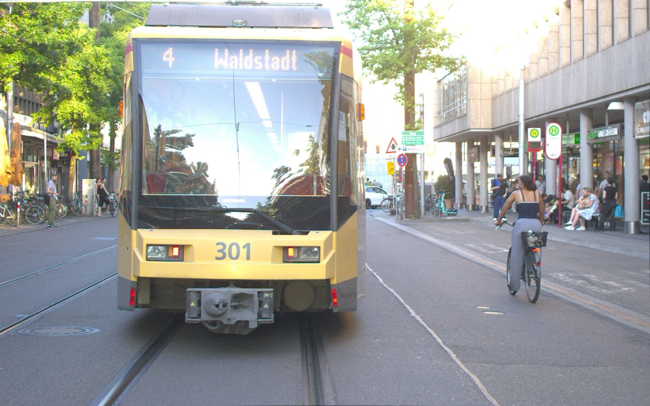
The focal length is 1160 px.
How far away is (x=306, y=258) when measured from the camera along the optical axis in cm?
1009

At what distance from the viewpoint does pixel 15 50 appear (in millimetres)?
35408

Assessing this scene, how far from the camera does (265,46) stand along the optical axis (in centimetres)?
1056

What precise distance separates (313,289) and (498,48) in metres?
43.4

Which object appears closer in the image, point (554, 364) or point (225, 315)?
point (225, 315)

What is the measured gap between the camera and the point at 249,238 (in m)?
10.0

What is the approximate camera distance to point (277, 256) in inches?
392

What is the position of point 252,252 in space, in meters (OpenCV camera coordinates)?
(-0.60, 0.45, 9.95)

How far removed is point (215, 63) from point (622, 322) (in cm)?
621

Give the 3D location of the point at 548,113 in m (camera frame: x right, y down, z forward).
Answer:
(8.33, -3.12, 42.87)

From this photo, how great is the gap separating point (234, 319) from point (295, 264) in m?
0.79

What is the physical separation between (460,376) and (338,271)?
4.72 feet

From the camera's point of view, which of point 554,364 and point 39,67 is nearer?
point 554,364

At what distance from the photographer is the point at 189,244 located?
9.97 m

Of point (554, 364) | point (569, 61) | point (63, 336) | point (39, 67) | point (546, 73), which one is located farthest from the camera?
point (546, 73)

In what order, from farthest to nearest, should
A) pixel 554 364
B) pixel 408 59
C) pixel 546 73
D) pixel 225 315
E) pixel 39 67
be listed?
1. pixel 408 59
2. pixel 546 73
3. pixel 39 67
4. pixel 554 364
5. pixel 225 315

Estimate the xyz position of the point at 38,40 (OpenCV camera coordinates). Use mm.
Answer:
(-8552, -4759, 34934)

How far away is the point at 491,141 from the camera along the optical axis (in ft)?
189

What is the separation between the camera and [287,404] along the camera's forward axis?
8.00 m

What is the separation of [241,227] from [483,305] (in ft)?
20.0

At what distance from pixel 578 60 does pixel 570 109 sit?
165cm

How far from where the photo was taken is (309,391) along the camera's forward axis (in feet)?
28.1

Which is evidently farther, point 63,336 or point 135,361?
point 63,336
